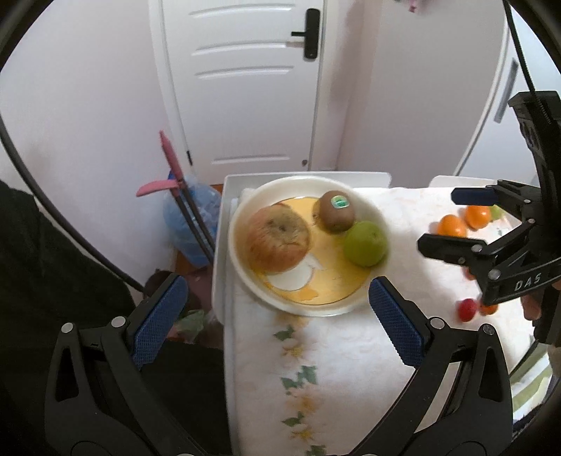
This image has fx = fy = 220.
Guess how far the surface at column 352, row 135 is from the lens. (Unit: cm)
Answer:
About 107.2 cm from the camera.
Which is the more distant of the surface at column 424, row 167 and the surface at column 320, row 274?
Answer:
I think the surface at column 424, row 167.
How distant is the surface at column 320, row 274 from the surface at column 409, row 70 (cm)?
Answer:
roughly 71.4 cm
